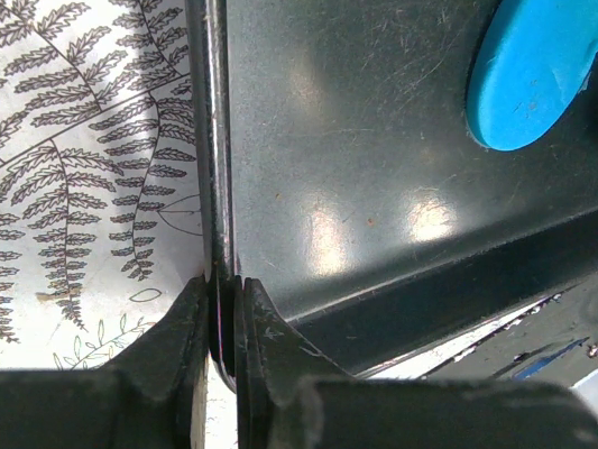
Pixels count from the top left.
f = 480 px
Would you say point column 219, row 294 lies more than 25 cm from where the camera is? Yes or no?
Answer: No.
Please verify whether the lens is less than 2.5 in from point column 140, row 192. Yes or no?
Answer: No.
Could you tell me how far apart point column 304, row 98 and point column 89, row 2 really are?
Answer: I'd say 6.1 cm.
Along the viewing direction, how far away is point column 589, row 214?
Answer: Its depth is about 25.5 cm.
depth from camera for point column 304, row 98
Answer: The depth is 13.4 cm.
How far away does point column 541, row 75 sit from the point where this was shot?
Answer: Its depth is about 17.6 cm.
